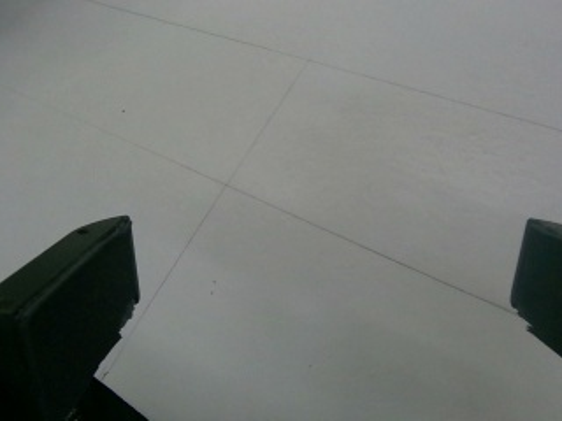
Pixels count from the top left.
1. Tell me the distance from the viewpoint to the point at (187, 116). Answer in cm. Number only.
22.9
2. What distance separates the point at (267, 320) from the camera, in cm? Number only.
17.0
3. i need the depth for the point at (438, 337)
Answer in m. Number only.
0.154
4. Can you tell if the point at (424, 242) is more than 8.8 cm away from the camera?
yes
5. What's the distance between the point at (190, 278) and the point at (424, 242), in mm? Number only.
111
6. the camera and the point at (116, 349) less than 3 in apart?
no
